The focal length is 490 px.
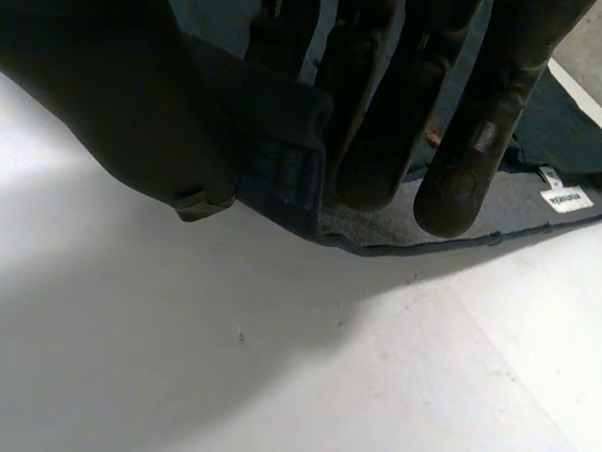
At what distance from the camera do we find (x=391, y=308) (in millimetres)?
177

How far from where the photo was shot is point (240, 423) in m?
0.12

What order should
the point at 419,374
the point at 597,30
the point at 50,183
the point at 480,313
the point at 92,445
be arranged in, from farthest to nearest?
the point at 597,30
the point at 480,313
the point at 419,374
the point at 50,183
the point at 92,445

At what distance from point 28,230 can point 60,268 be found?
0.01m

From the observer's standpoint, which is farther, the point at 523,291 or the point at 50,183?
the point at 523,291

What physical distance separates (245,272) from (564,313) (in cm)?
17.7

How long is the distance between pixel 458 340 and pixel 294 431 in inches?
3.39

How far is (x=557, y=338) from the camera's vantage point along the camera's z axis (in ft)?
0.74

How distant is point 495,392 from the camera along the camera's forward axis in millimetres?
181

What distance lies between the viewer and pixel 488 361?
0.19 metres

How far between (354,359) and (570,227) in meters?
0.22

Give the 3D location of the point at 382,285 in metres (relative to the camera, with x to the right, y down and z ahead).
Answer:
(0.030, 0.022, 0.181)

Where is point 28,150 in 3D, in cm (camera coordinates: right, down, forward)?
(-7.8, -2.2, 13.6)

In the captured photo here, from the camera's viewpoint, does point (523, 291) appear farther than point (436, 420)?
Yes

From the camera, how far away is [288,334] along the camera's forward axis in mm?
146

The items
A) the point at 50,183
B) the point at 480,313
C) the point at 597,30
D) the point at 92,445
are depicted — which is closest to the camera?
the point at 92,445

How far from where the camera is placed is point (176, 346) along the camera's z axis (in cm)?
12.5

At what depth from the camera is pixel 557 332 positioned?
22.8cm

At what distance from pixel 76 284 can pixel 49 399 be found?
0.094 feet

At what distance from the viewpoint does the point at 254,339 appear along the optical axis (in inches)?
5.44

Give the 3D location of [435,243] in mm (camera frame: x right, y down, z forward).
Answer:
(56, 7, 203)

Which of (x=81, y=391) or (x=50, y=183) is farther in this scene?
(x=50, y=183)
